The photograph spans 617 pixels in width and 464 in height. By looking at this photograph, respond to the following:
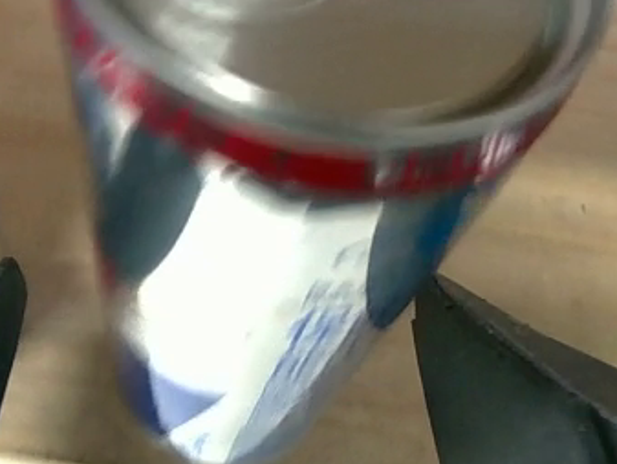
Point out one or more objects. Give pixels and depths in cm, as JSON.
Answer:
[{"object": "slim silver can", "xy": [330, 123], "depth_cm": 5.9}]

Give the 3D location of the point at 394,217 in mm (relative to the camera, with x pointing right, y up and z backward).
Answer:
(8, 2, -72)

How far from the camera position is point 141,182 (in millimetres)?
72

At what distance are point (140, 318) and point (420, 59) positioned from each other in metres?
0.058

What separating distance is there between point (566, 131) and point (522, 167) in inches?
0.95

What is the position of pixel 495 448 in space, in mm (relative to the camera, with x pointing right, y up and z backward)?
(26, -31, -106)

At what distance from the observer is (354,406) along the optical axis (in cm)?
18.0

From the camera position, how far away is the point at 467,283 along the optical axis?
20.3cm

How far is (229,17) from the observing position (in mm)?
61

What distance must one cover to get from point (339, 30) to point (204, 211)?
0.071 ft

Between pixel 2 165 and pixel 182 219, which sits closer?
pixel 182 219

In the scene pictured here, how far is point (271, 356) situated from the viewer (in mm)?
98

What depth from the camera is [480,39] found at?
6.5cm

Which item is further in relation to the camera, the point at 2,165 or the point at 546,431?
the point at 2,165

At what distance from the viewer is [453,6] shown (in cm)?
6.6

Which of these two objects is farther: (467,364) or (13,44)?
(13,44)

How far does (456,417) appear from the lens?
0.124 m
